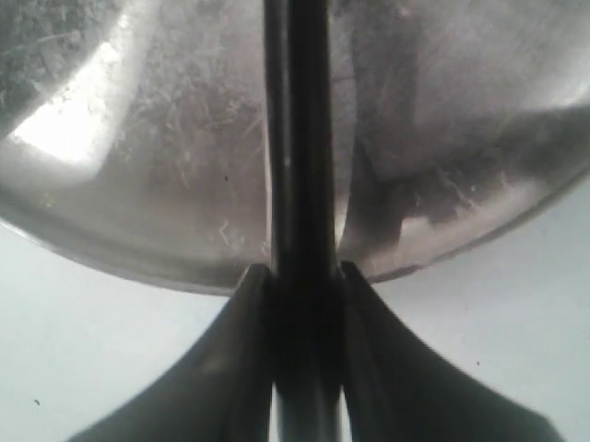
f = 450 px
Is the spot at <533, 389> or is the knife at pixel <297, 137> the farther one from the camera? That would be the spot at <533, 389>.
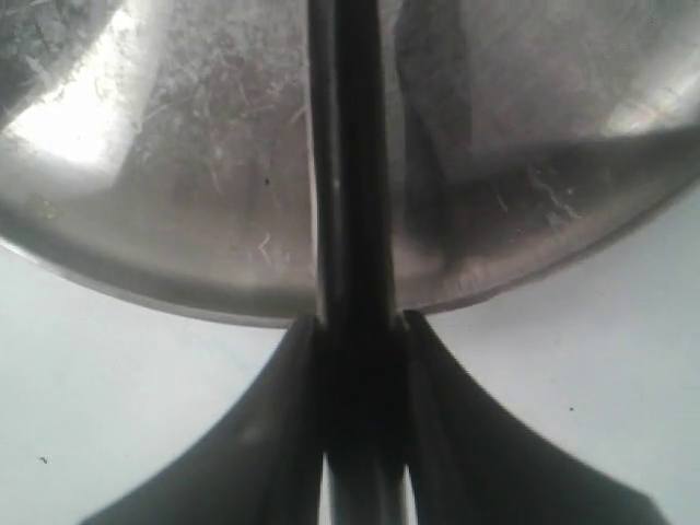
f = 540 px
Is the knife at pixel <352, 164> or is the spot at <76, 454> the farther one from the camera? That would be the spot at <76, 454>.
